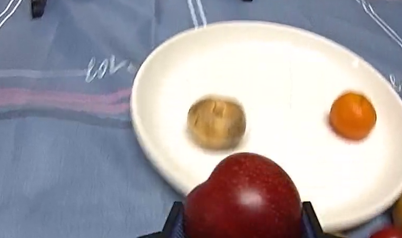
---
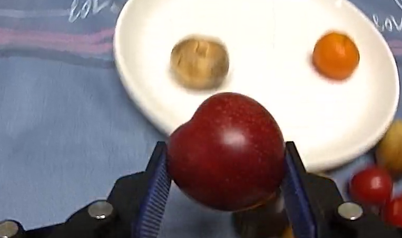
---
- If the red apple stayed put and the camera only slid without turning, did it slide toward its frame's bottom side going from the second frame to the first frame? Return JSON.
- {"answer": "no"}
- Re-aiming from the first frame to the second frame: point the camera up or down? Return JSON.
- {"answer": "down"}
